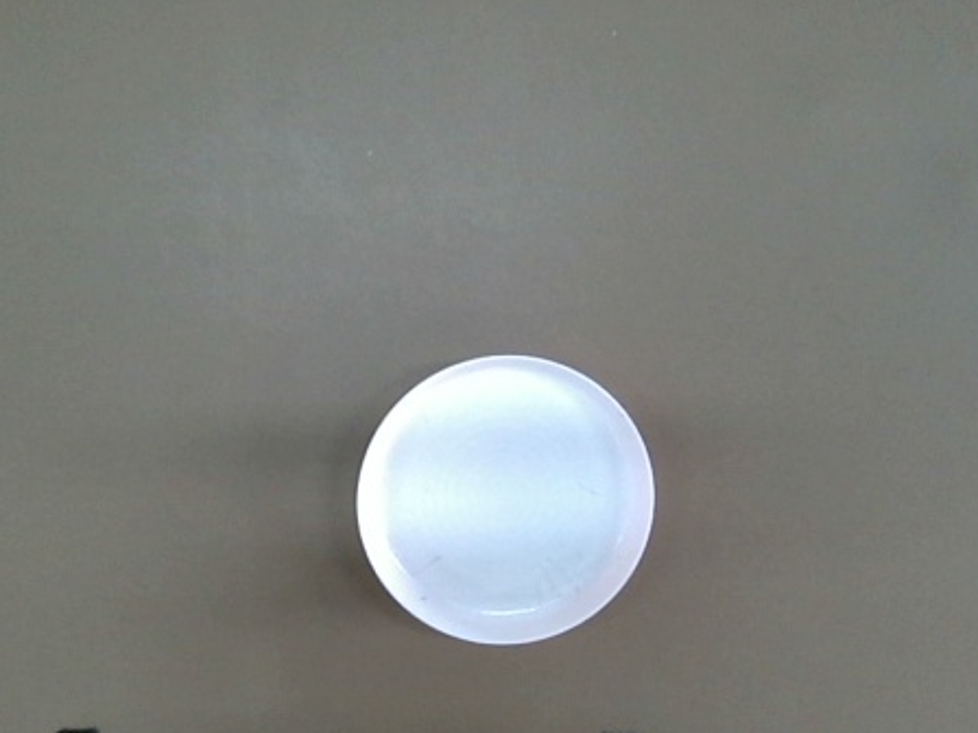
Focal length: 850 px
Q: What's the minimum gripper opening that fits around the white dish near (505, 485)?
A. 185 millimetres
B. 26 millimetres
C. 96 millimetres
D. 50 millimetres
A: A
